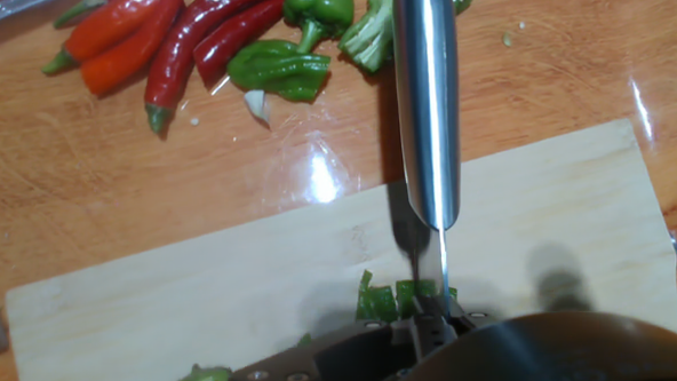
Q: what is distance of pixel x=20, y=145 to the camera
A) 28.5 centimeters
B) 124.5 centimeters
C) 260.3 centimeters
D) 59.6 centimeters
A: A
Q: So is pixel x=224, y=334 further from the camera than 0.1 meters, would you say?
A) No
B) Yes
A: B
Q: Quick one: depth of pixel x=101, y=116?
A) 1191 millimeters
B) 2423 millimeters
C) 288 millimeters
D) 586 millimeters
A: C
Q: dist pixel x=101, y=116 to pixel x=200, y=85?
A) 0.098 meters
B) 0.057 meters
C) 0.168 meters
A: B
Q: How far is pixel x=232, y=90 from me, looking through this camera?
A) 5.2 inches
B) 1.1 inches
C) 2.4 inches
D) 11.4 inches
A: D
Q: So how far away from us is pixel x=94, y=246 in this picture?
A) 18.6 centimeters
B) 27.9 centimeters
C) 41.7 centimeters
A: B
